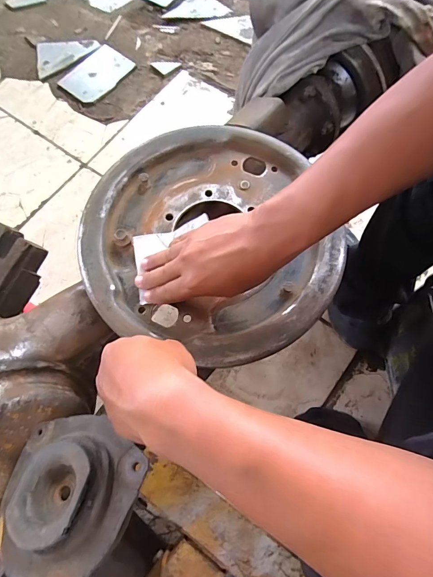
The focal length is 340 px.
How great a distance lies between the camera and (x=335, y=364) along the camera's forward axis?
0.69 m

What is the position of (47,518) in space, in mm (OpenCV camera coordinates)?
(-142, 196, 278)

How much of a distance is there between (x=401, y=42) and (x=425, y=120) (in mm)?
312

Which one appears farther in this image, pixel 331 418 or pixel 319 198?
pixel 331 418

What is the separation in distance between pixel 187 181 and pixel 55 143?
67.7 cm

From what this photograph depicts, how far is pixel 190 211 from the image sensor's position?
1.407ft

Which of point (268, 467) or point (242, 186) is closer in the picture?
point (268, 467)

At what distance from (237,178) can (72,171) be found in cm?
62.9

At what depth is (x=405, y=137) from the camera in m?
0.25

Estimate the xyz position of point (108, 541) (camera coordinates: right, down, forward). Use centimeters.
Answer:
(-8.2, 19.6, 25.1)

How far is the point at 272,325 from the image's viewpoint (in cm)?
35.6

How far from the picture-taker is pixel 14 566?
0.860 feet

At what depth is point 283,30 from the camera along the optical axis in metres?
0.47

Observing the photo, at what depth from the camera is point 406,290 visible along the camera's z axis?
0.58 m

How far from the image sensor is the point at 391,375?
66.0cm

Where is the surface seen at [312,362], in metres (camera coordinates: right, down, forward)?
(0.201, 0.157, 0.695)

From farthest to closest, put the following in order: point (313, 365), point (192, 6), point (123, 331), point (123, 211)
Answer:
point (192, 6), point (313, 365), point (123, 211), point (123, 331)

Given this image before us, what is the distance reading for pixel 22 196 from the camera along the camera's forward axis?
2.922 feet

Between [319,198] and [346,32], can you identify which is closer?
[319,198]

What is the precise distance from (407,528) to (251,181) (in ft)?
1.23

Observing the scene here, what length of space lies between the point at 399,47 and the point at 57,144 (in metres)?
0.81

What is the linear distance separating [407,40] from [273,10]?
180 mm

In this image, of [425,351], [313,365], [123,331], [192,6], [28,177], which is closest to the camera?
[123,331]
